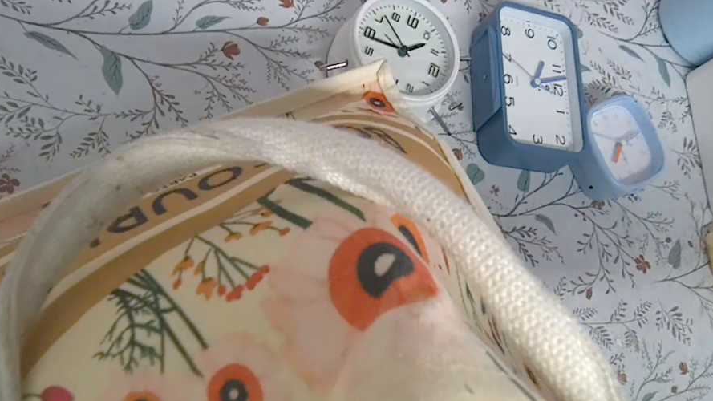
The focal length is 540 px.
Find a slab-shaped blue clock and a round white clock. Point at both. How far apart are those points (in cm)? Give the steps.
Slab-shaped blue clock: at (528, 91), depth ~ 50.4 cm
Round white clock: at (399, 34), depth ~ 45.3 cm
Difference in the image plane ~ 12.9 cm
Depth difference = 50.4 - 45.3 = 5.1 cm
Total distance = sqrt(difference in the image plane**2 + depth difference**2) = sqrt(12.9**2 + 5.1**2) = 13.9 cm
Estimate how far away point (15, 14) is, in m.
0.404
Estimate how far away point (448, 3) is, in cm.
53.5
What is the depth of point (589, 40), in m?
0.587
